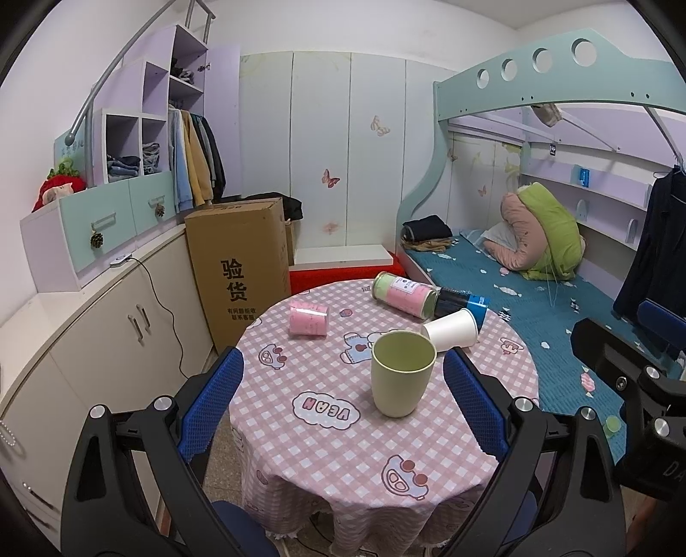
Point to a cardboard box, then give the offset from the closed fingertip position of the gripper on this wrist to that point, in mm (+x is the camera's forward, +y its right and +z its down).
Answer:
(238,261), offset (1019, -484, -100)

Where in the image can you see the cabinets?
[107,325]

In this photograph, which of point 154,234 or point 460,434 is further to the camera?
point 154,234

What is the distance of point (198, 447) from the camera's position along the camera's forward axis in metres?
0.062

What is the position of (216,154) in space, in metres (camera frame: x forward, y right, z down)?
(1.389, -0.798, -0.761)

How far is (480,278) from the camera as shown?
1.340 metres

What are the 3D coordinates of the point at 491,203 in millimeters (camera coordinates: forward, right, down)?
(1904, 1240, -604)

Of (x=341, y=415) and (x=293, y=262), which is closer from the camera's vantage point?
(x=341, y=415)

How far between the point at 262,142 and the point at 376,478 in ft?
6.010

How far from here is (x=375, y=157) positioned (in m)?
1.694

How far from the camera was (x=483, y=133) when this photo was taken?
1635 millimetres

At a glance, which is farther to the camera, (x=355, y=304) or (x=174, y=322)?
(x=174, y=322)

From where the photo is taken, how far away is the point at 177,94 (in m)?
1.098

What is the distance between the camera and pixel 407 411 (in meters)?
0.311

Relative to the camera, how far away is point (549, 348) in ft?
2.505

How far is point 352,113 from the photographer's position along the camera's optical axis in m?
1.543

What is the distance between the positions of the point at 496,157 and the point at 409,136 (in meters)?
0.788

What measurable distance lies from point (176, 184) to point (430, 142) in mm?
1673

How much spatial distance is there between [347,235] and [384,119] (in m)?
0.890
